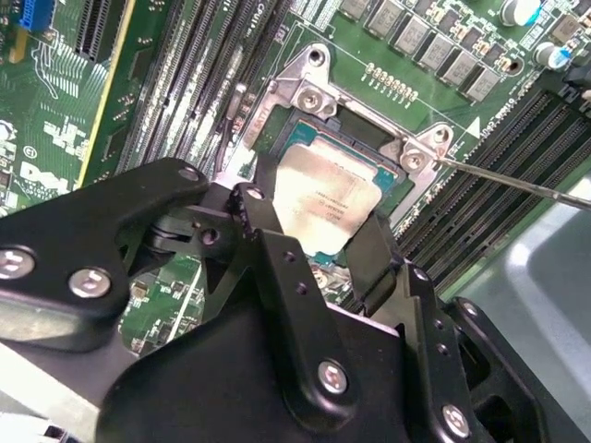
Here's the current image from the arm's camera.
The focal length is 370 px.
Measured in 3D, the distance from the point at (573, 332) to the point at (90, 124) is 197 millimeters.
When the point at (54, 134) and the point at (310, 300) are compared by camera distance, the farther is the point at (54, 134).
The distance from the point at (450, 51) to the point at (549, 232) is 93 millimeters.
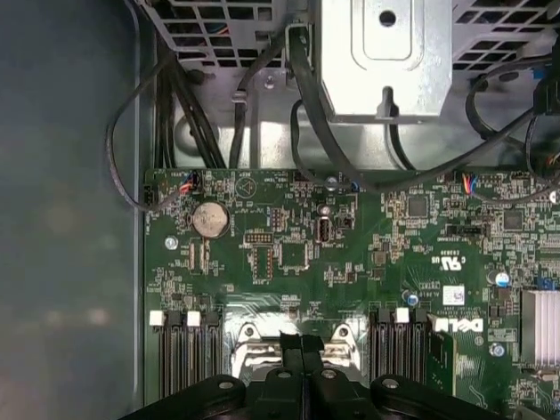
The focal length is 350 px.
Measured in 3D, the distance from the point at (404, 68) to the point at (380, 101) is 15 millimeters.
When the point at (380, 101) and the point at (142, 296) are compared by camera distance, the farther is the point at (142, 296).
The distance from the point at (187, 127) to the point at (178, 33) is 62 millimeters.
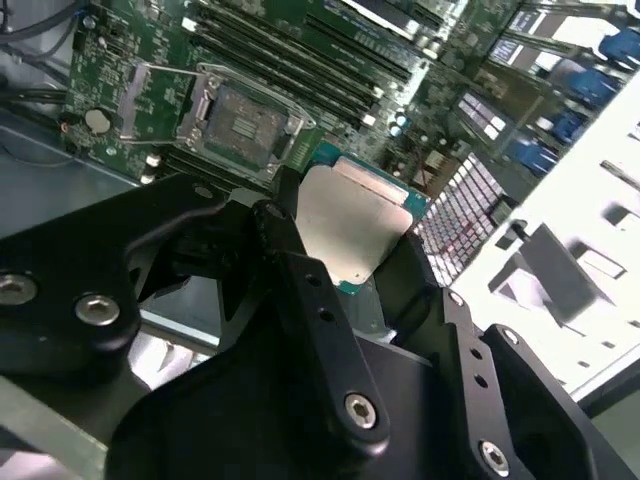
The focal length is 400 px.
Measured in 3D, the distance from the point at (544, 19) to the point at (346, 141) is 161 millimeters.
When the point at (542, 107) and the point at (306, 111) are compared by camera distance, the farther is the point at (306, 111).
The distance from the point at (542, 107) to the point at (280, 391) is 213 millimeters.
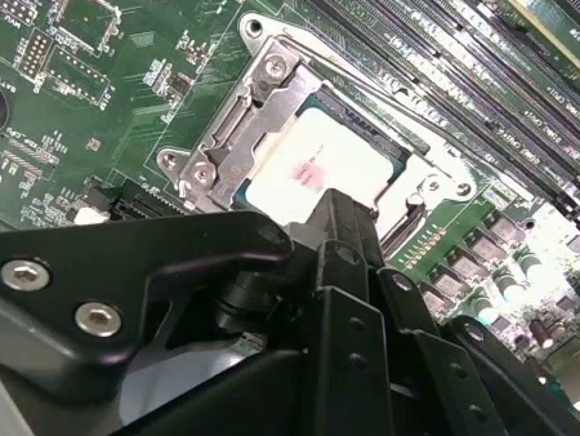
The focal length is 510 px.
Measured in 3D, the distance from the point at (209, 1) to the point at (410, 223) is 105 millimeters.
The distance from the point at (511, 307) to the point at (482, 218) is 47 millimeters.
